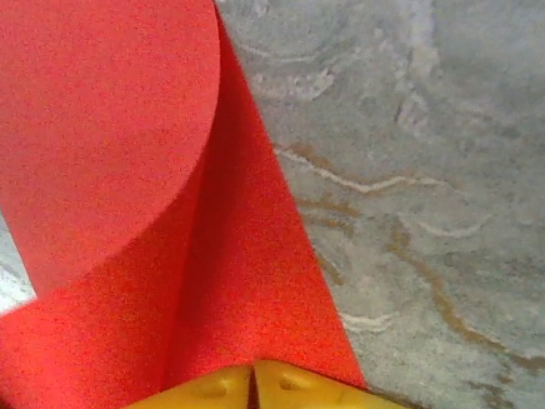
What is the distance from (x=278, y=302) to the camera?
82 millimetres

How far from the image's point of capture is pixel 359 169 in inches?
2.61

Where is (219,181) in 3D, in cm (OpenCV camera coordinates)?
(-0.9, -0.4, 8.0)

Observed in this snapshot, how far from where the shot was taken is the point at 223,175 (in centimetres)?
7.9

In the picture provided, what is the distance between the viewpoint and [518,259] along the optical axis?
2.27 inches

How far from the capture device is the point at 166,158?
3.49 inches

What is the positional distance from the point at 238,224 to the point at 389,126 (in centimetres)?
3.1

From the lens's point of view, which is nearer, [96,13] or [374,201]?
[374,201]

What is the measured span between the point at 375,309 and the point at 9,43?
0.099 metres

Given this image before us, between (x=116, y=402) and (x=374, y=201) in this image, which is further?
(x=116, y=402)

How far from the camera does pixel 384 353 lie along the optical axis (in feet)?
0.243

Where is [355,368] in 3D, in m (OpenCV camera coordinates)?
(0.013, 0.026, 0.078)

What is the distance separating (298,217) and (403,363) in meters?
0.026

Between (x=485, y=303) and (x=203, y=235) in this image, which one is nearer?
(x=485, y=303)

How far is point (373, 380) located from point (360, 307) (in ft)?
0.042

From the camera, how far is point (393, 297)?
2.75 inches

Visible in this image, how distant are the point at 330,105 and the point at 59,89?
0.216ft

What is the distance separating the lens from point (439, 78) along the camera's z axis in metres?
0.056

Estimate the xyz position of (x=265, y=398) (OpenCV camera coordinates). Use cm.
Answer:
(-0.1, 3.0, 7.5)

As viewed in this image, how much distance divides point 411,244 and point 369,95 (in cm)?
2.0

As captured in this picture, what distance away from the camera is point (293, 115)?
70mm
